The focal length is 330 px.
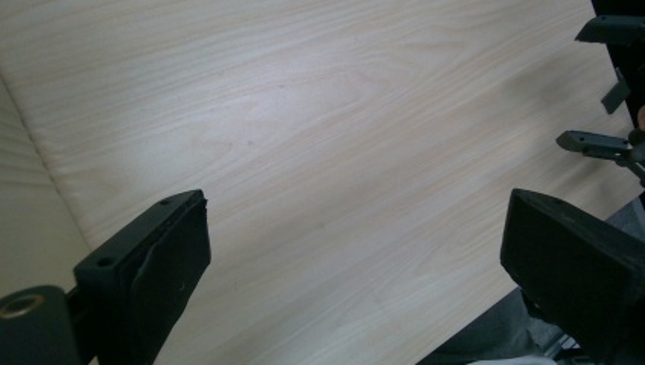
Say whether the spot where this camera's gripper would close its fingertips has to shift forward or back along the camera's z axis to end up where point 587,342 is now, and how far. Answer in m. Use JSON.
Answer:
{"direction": "back", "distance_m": 0.044}

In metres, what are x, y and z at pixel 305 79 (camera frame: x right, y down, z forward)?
(-0.014, -0.082, 0.263)

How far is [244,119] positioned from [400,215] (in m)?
0.153

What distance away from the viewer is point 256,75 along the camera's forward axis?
0.825 ft

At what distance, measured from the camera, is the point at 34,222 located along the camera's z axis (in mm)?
164

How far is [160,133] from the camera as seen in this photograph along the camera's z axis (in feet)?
0.756

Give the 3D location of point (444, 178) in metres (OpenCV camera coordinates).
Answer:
(0.112, -0.004, 0.303)

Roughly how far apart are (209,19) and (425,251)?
0.847ft

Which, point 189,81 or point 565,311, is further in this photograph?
point 189,81

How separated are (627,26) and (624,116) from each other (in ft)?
0.551

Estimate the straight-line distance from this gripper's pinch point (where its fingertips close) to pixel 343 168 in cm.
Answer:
16.0

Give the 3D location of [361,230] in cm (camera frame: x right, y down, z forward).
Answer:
(3.2, 4.0, 27.6)

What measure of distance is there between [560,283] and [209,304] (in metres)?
0.223

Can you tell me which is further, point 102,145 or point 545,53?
point 545,53

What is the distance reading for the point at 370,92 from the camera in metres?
0.281

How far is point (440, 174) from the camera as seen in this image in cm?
30.1

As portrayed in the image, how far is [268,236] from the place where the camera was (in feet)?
0.828

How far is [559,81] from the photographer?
0.351m

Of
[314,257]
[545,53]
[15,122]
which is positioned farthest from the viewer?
[545,53]

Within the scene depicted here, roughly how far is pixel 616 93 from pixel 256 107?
0.404 m

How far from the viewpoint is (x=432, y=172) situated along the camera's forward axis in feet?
0.982

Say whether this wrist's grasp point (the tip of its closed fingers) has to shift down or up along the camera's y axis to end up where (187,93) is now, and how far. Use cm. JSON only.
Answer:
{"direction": "up", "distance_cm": 7.2}

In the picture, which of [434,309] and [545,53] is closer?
[434,309]

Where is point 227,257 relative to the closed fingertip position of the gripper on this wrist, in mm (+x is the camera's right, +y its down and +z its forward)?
(-80, 48, 129)

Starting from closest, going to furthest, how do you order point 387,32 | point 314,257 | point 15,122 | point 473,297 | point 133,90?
point 15,122 < point 133,90 < point 314,257 < point 387,32 < point 473,297

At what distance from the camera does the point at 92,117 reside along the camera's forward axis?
8.55 inches

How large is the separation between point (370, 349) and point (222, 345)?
0.121m
